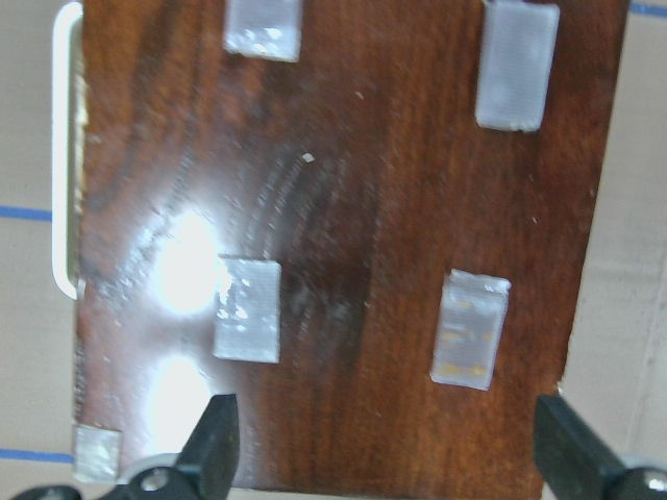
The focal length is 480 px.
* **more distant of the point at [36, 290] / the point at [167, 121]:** The point at [36, 290]
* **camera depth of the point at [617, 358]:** 0.489m
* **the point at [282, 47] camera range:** 0.233m
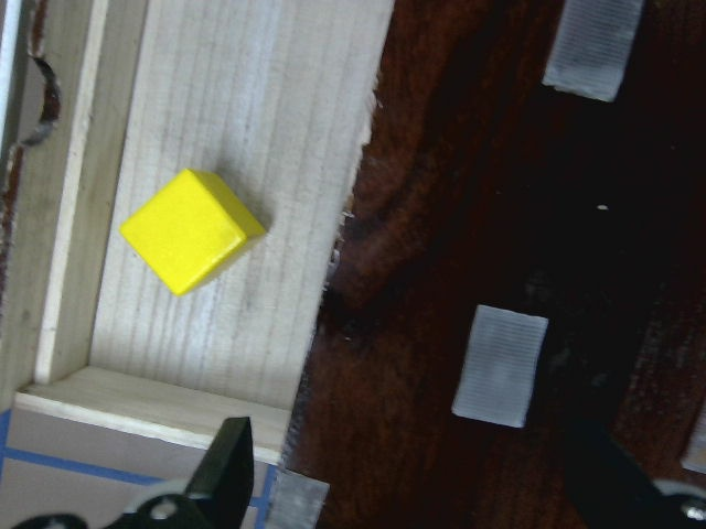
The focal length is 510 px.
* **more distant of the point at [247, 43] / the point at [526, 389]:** The point at [247, 43]
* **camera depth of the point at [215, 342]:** 0.318m
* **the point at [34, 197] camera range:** 0.255m
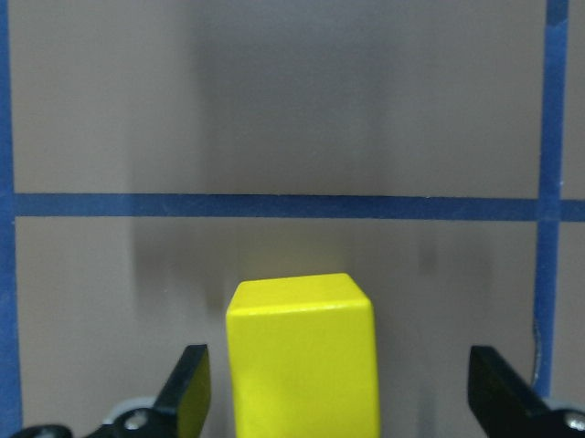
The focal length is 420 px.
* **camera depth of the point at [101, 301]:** 0.181m
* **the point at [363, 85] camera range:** 0.181m
